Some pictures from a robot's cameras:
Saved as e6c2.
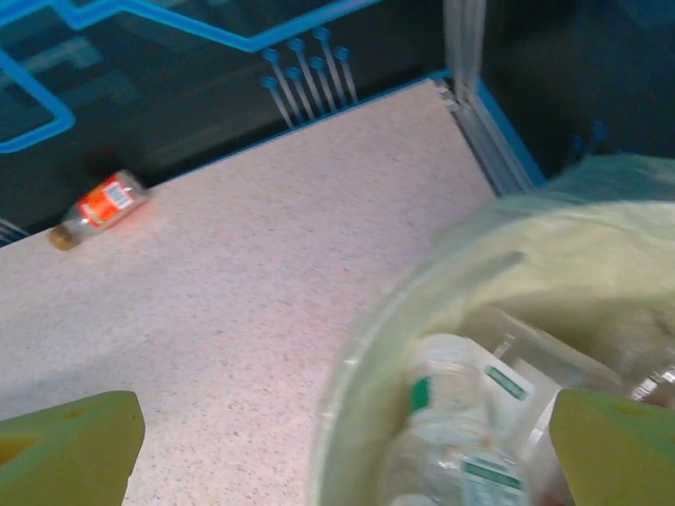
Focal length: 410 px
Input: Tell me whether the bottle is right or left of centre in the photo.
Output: Left
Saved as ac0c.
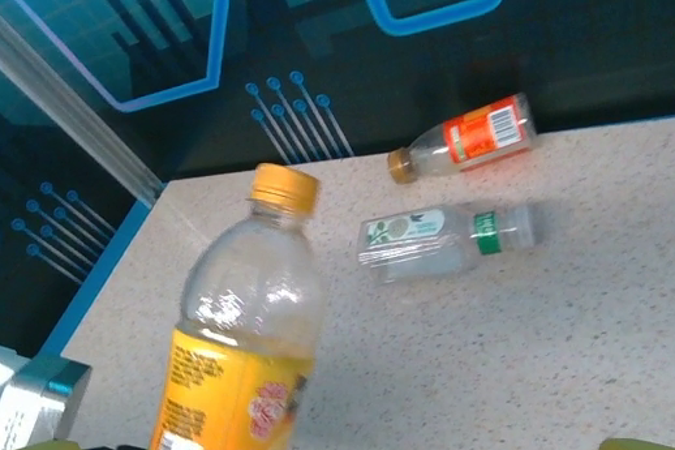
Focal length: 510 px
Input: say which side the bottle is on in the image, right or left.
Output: Right
